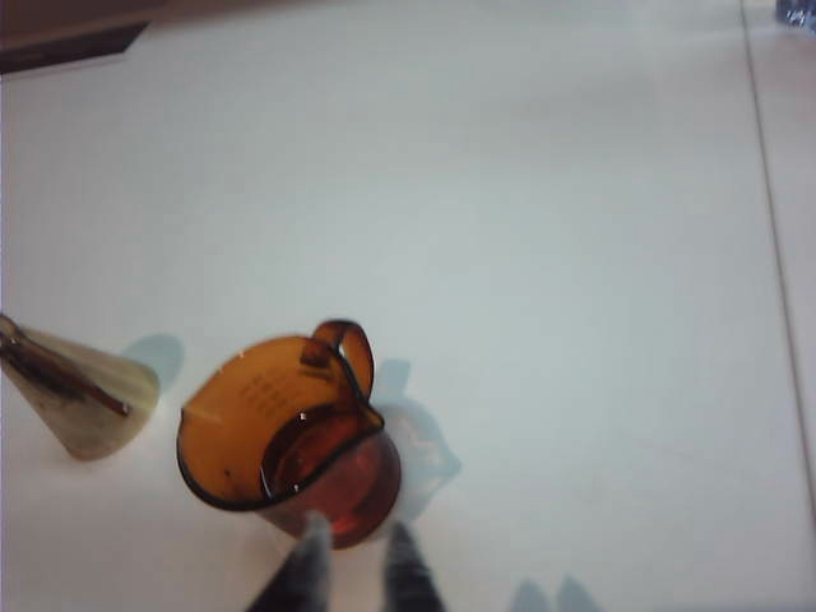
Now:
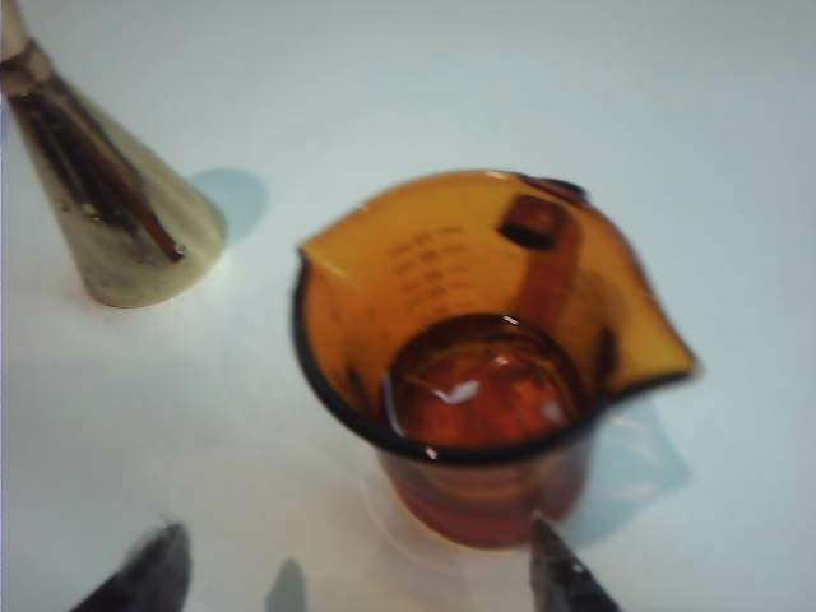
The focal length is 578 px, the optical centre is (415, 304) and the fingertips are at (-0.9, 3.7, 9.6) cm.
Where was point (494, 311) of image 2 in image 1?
[325, 402]
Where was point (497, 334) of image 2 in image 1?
[334, 413]
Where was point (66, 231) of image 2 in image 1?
[47, 421]
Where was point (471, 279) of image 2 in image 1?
[299, 390]
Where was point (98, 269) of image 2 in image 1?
[74, 438]
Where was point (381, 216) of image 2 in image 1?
[229, 374]
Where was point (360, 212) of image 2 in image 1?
[217, 375]
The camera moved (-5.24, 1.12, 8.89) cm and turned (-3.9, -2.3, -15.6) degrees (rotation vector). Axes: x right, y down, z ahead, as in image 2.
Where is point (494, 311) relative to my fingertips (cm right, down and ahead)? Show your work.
In image 1: (325, 402)
Lens distortion: small
Corrected for the turn = (325, 402) rotated by (3.9, 2.3, 15.6) degrees = (332, 338)
Shift in x = 332 − 494 = -162 px
Pixels from centre = 332 − 415 = -83 px
Depth = (focal length × move right − pixels from centre × move ahead) ÷ shift = (578 × (-5.24) − (-83) × 8.89) ÷ (-162) = (-3028.72 − (-737.87)) ÷ (-162) = -2290.85 ÷ (-162) = 14.1 cm
Right of the camera = (x − centre x) × depth ÷ focal length = (494 − 415) × 14.1 ÷ 578 = 1.9 cm
Down from the camera = (y − centre y) × depth ÷ focal length = (311 − 304) × 14.1 ÷ 578 = 0.2 cm
From the fingertips = (right, down, depth) − fingertips = (1.9, 0.2, 14.1) − (-0.9, 3.7, 9.6) = (2.8, -3.5, 4.5) cm
Would the fingertips close on that exact spot? no
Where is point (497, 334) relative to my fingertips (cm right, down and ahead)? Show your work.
In image 1: (334, 413)
Lens distortion: small
Corrected for the turn = (334, 413) rotated by (3.9, 2.3, 15.6) degrees = (337, 350)
Shift in x = 337 − 497 = -160 px
Pixels from centre = 337 − 415 = -78 px
Depth = (focal length × move right − pixels from centre × move ahead) ÷ shift = (578 × (-5.24) − (-78) × 8.89) ÷ (-160) = (-3028.72 − (-693.42)) ÷ (-160) = -2335.3 ÷ (-160) = 14.6 cm
Right of the camera = (x − centre x) × depth ÷ focal length = (497 − 415) × 14.6 ÷ 578 = 2.1 cm
Down from the camera = (y − centre y) × depth ÷ focal length = (334 − 304) × 14.6 ÷ 578 = 0.8 cm
From the fingertips = (right, down, depth) − fingertips = (2.1, 0.8, 14.6) − (-0.9, 3.7, 9.6) = (3.0, -2.9, 5.0) cm
Would the fingertips close on that exact spot? no
